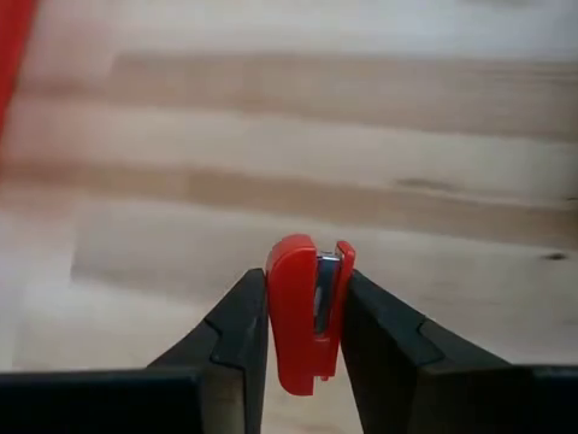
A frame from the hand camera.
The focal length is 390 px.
Quick one: the spot at pixel (177, 169) nearer the lens than the small red stapler at (299, 303)?
No
Give me the range from the camera to the spot at pixel (101, 279). [inches]
6.8 inches or so.
How far is it from the spot at pixel (101, 279) over to the small red stapler at (299, 303), in inches?
I'd say 4.7 inches.
i need the depth for the spot at pixel (532, 82)
[inches]
Depth: 6.2 inches.
Along the viewing direction, how far away is the spot at pixel (354, 340), in inches?
It's roughly 3.4 inches from the lens.
Depth check: which is nearer the camera, the spot at pixel (68, 132) or the spot at pixel (505, 88)?
That's the spot at pixel (505, 88).
Tell me the distance from the viewpoint to the spot at pixel (396, 235). [inches]
It's 6.2 inches away.
